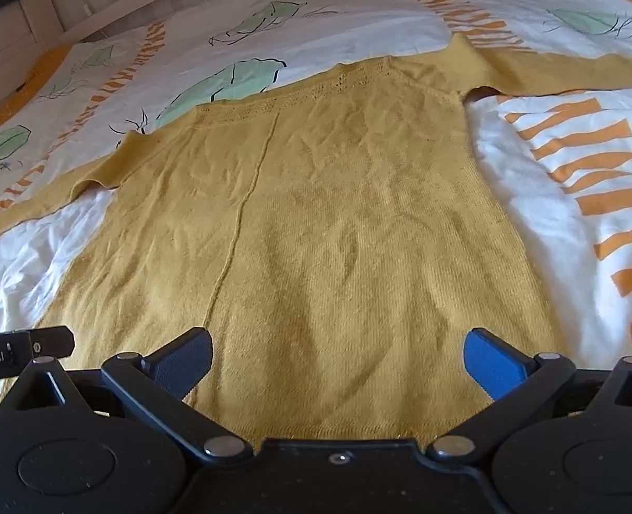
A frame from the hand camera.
(1) In terms of distance from the camera, does the spot at column 431, row 436 exceed the spot at column 559, row 25?
Solution: No
(2) In terms of distance from the camera, does the spot at column 155, row 166 exceed the spot at column 62, row 61?
Solution: No
(3) In terms of distance from the camera, does the spot at column 96, row 150 exceed the spot at column 105, row 253?
Solution: Yes
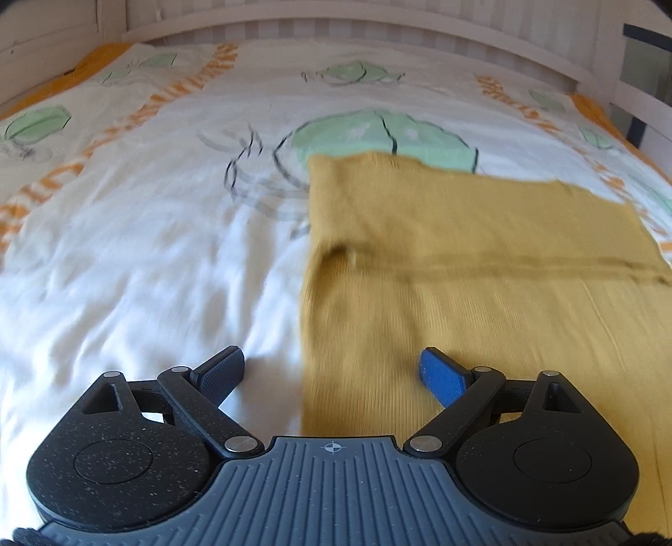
(4) In terms of distance from the camera, does the spot at column 185, row 46 exceed the spot at column 428, row 151?
Solution: Yes
(5) In terms of distance from the camera, does the spot at column 264, row 172 exceed the spot at column 267, row 311?
Solution: Yes
(6) In terms of distance from the camera, does the spot at column 337, row 398 exceed the spot at column 212, row 60?
Solution: No
